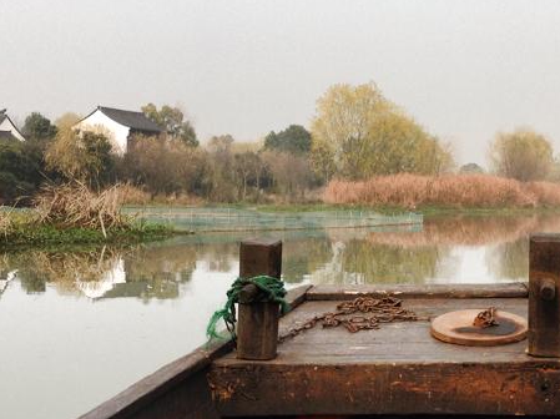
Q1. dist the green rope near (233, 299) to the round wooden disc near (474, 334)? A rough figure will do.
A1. 0.7 m

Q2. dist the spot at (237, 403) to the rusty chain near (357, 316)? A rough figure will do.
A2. 0.6 m

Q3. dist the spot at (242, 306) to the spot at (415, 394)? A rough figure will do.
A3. 0.5 m

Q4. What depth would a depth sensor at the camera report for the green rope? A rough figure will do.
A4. 2.2 m

